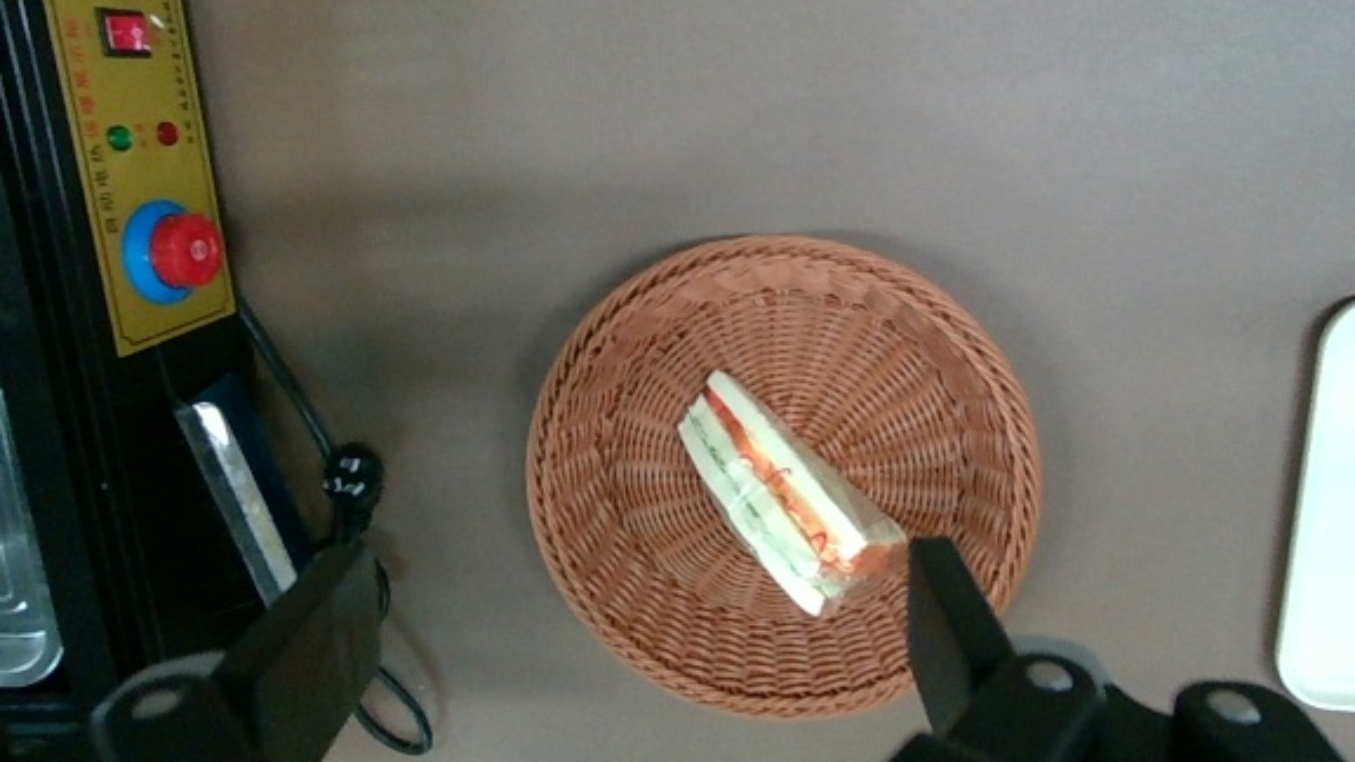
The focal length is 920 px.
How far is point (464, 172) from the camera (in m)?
0.554
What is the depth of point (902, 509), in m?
0.557
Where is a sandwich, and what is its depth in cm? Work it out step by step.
Position in the image: (789, 495)
Edges: (741, 537), (815, 455)
Span in the image = √((815 − 741)² + (537 − 455)²) = 110 px
Physical span ≈ 6.0 cm
Depth = focal length × physical span ÷ span in the image = 920 × 6.0 ÷ 110 = 50.2 cm
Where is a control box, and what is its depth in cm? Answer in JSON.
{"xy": [142, 172], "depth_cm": 48.9}
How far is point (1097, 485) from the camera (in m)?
0.556
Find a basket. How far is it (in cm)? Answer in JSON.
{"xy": [612, 502], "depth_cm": 57.2}
